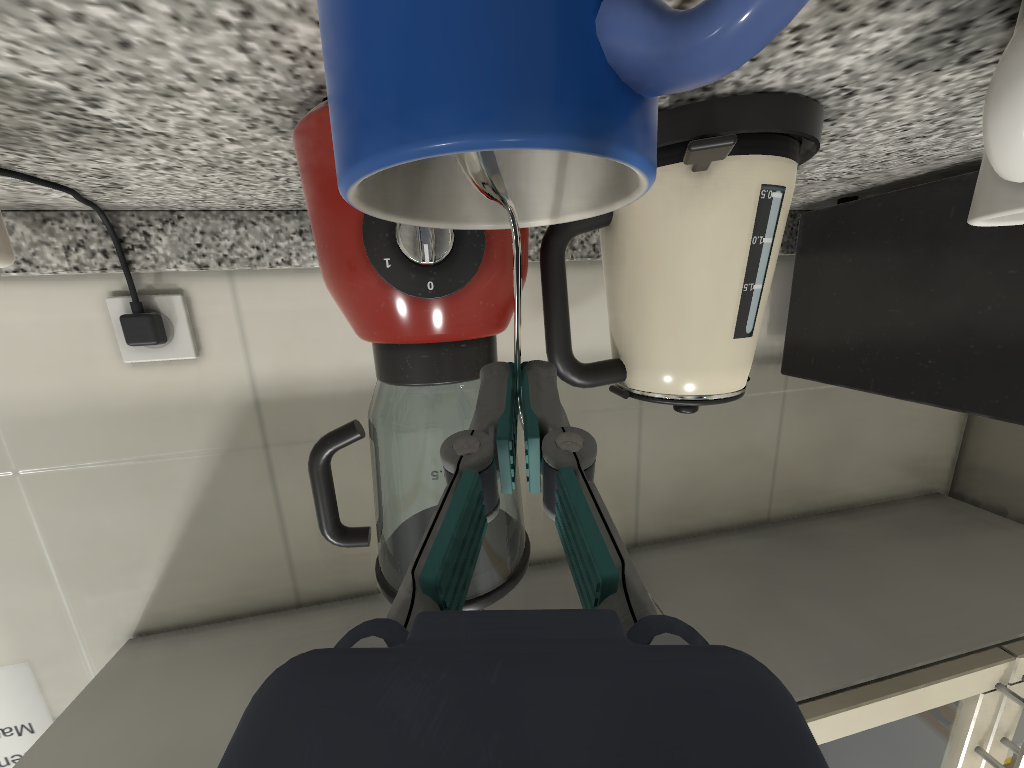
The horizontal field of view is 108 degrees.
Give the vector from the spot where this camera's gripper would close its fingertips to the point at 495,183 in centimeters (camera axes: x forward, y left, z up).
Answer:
(-3.0, 0.7, 6.7)

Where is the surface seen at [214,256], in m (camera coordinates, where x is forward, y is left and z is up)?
(0.464, 0.374, 0.160)

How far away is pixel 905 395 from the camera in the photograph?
0.464 metres

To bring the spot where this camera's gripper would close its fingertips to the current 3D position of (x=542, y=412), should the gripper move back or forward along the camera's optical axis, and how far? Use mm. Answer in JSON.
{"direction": "back", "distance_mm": 24}

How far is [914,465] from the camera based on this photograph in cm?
82.2

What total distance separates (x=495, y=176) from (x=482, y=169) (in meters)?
0.020

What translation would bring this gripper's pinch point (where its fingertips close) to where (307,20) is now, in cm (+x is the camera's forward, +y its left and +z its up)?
(2.5, 9.2, 16.7)

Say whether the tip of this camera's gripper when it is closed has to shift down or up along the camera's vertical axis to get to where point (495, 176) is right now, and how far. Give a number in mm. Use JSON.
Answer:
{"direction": "up", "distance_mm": 69}

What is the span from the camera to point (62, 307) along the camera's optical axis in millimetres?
461

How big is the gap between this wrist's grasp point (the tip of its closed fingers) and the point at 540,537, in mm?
601

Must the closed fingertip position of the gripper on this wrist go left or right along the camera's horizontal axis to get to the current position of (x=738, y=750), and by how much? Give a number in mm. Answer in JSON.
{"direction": "right", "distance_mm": 21}

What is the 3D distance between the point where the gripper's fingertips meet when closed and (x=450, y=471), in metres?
0.045

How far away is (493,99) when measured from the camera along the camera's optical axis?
6.1cm

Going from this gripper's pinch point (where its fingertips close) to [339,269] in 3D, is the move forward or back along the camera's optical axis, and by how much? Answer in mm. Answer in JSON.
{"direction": "forward", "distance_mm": 102}

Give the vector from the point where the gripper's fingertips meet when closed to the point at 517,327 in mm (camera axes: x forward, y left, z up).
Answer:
(-10, 1, 28)

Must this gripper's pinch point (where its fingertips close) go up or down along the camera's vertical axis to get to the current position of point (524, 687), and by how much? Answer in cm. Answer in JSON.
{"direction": "down", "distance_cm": 2.8}

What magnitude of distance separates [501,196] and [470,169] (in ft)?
0.034

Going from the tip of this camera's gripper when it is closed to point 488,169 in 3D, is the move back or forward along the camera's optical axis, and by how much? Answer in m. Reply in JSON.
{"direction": "back", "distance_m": 0.030}

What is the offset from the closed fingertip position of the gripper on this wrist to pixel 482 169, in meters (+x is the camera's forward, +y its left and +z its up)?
(-0.047, 0.010, 0.060)
